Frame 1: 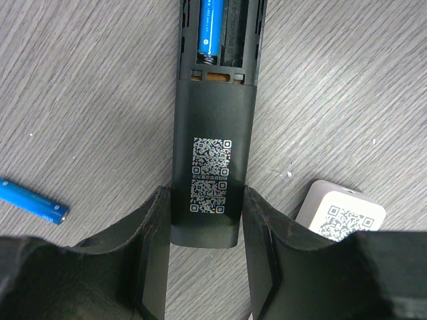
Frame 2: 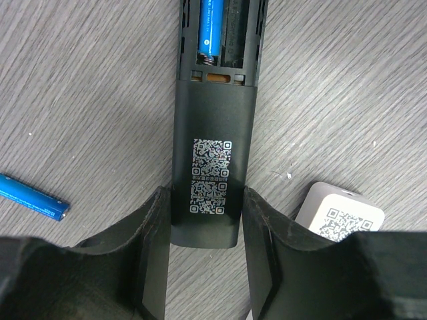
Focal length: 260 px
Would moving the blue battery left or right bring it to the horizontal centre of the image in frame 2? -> right
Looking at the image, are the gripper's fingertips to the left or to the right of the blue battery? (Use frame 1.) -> right
